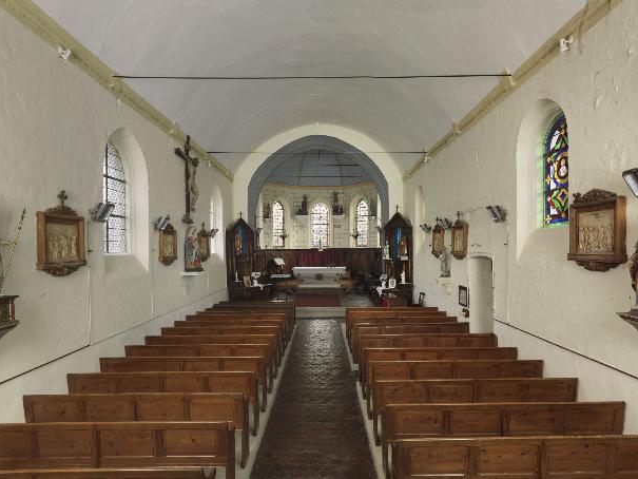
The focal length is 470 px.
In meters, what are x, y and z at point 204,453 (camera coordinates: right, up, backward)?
(-1.17, -2.17, -4.76)

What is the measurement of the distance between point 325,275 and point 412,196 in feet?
29.1

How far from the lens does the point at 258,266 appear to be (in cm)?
2420

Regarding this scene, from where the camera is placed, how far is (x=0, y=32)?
5.36 meters

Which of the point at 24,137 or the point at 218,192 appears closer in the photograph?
the point at 24,137

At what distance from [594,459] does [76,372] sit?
21.3 ft

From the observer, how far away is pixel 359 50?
34.9 ft

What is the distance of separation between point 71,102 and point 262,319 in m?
6.26

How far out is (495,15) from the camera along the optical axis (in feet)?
23.6

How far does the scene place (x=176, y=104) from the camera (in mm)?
10465

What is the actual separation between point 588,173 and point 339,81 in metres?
9.00

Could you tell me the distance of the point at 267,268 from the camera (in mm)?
24888

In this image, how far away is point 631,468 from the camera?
4.30 metres

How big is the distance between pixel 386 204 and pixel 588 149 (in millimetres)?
13510

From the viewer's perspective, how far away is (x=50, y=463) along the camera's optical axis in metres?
4.65

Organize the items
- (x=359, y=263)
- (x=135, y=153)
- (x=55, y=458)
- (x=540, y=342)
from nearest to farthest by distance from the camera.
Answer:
(x=55, y=458)
(x=540, y=342)
(x=135, y=153)
(x=359, y=263)

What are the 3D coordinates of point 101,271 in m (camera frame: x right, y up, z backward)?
(-3.59, -0.53, -7.73)

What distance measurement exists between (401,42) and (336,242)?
2031 cm

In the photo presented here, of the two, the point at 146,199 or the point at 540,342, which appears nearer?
the point at 540,342

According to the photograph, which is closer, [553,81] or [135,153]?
[553,81]

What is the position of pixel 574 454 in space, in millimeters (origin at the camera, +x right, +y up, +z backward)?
(2306, -1938, -4225)

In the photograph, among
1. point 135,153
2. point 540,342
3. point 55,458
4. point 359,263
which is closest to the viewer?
point 55,458

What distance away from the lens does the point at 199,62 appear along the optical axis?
9.59 meters
